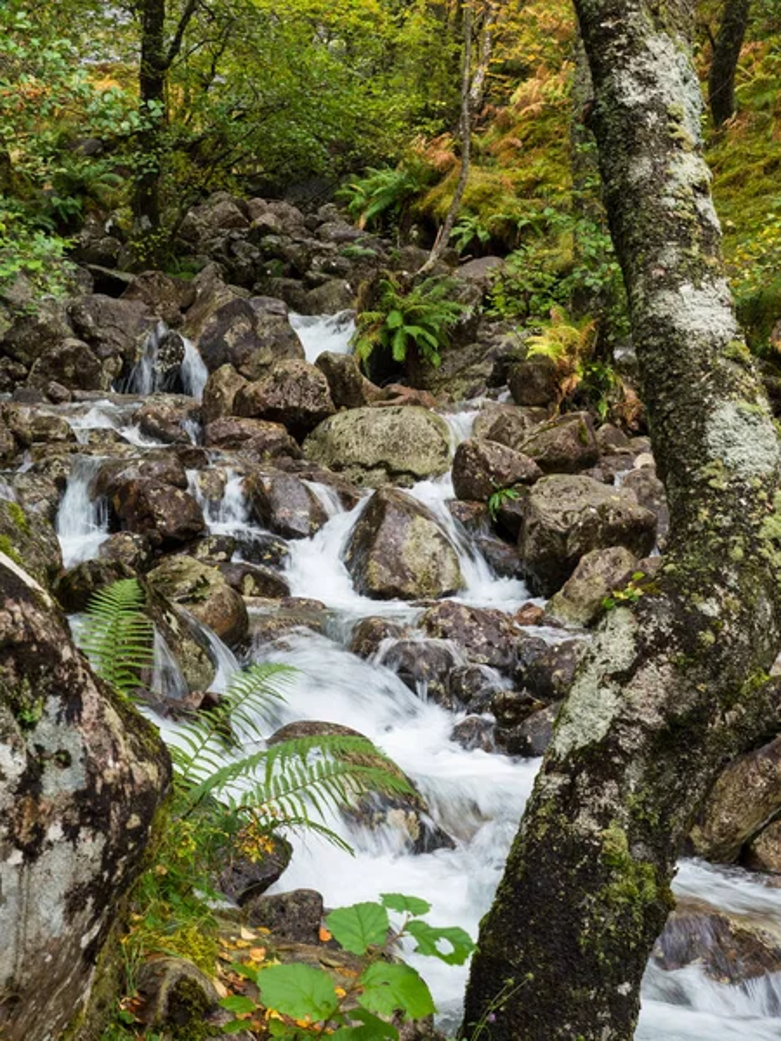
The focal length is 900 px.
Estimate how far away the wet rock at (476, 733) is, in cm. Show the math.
Edges: (450, 737), (495, 737)
Real size ~ 32.4 cm
Size in pixels = 495 - 450 = 45 px
Distance = focal length * real size / size in pixels = 900 * 32.4 / 45 = 648.0 cm
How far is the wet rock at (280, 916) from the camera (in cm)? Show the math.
Edges: (246, 913), (324, 913)
Real size ~ 28.1 cm
Size in pixels = 324 - 246 = 78 px
Distance = focal length * real size / size in pixels = 900 * 28.1 / 78 = 324.2 cm
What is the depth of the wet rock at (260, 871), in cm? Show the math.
Edges: (224, 895), (286, 840)
Real size ~ 34.4 cm
Size in pixels = sqrt((286 - 224)**2 + (895 - 840)**2) = 83 px
Distance = focal length * real size / size in pixels = 900 * 34.4 / 83 = 373.0 cm
